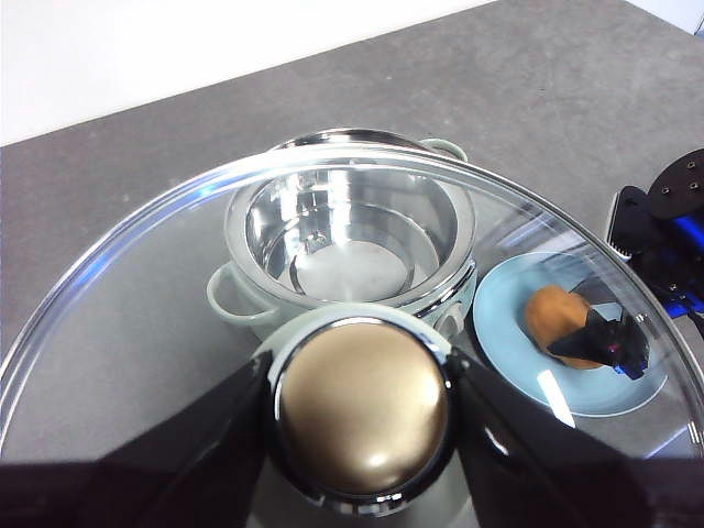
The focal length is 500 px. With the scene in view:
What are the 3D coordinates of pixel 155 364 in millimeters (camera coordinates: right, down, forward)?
(-211, 103, 517)

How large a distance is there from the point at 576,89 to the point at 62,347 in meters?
0.817

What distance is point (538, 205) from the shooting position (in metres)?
0.183

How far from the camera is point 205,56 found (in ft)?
2.647

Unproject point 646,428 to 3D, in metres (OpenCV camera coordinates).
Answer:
(0.270, 0.155, 0.474)

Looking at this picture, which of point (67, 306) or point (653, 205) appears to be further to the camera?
point (653, 205)

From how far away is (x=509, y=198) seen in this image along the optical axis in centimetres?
18.7

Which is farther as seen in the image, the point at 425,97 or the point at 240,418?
the point at 425,97

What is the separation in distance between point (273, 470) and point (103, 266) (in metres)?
0.090

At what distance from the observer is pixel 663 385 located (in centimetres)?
49.9

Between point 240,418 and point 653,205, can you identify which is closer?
point 240,418

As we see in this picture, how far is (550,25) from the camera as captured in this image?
0.944 meters

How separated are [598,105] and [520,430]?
0.833 m

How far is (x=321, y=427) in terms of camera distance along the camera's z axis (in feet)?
0.337

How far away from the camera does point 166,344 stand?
20.87 inches

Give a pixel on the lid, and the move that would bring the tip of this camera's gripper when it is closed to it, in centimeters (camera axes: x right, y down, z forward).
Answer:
(199,276), offset (-18.8, -1.3, 45.3)

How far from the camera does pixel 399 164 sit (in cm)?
19.7

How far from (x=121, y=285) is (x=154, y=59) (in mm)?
386
